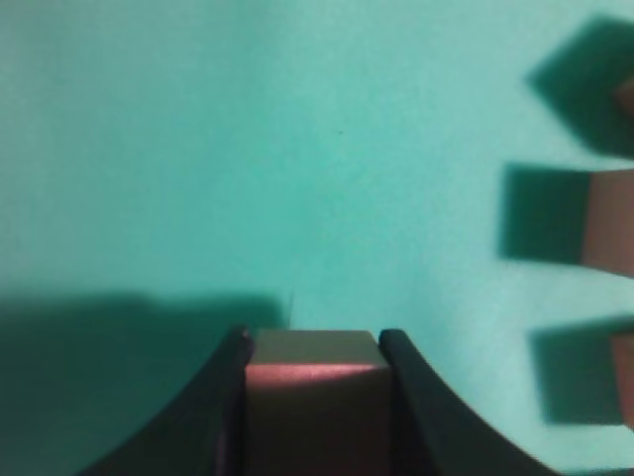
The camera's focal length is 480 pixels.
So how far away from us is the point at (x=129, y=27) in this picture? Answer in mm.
about 156 millimeters

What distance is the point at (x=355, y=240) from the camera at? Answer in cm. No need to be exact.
about 15 centimeters

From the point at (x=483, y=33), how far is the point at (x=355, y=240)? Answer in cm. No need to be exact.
about 8 centimeters

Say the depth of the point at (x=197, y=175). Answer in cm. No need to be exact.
about 15 centimeters

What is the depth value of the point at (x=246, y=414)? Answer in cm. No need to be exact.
about 9 centimeters

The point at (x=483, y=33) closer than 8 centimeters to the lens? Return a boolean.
false

